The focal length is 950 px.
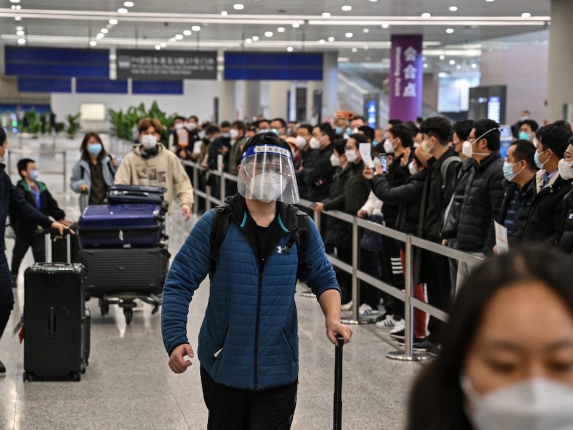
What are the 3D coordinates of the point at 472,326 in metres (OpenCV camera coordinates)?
(0.20, 0.12, 1.01)

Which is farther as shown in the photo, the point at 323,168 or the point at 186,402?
the point at 323,168

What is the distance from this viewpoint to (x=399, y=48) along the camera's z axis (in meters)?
26.0

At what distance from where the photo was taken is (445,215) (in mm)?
7066

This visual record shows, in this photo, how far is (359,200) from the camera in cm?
875

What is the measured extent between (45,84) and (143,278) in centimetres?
2489

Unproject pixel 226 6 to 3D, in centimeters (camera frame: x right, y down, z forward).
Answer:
(-127, -441, 2010)

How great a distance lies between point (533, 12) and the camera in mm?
21083

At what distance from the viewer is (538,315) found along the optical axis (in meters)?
0.98

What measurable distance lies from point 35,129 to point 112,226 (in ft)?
139

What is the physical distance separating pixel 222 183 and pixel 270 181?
11156 millimetres

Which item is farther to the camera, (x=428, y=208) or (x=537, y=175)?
(x=428, y=208)

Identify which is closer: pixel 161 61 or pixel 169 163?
pixel 169 163

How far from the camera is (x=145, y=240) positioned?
8106 mm

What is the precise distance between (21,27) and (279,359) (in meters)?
23.0

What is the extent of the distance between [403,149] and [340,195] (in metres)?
0.81

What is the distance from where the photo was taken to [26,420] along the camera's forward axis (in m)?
5.57

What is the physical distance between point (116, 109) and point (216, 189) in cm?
4602

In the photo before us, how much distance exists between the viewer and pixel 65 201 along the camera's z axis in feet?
63.3

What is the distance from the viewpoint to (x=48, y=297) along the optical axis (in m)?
6.47

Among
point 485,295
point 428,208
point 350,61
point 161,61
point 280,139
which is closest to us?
point 485,295

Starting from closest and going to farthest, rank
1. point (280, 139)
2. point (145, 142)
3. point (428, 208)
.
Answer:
point (280, 139)
point (428, 208)
point (145, 142)

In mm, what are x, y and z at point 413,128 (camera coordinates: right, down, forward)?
(1469, -998, 10991)
